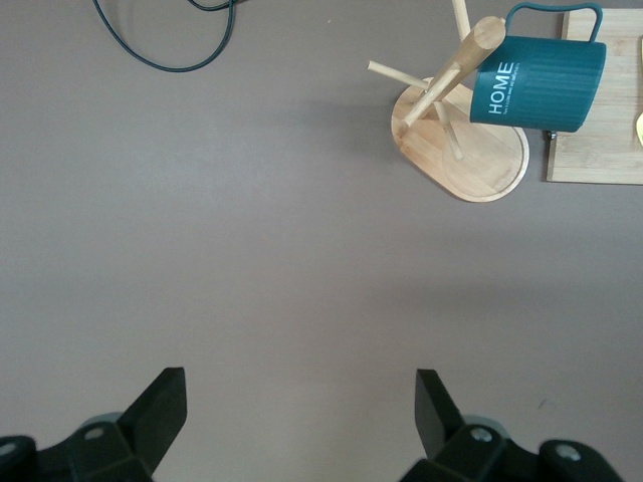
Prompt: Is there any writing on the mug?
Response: Yes, there is white lettering on its side.

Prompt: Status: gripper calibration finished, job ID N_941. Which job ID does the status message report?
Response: Job ID N_941

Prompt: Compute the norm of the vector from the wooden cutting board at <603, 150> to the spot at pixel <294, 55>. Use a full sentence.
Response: As the crow flies, the wooden cutting board at <603, 150> to the spot at pixel <294, 55> is 47.4cm.

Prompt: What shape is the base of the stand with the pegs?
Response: The base is round, like a flat disc.

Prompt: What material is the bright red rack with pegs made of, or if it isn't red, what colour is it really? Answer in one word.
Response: Tan

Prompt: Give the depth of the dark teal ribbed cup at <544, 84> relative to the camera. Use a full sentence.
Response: The depth of the dark teal ribbed cup at <544, 84> is 33.6cm.

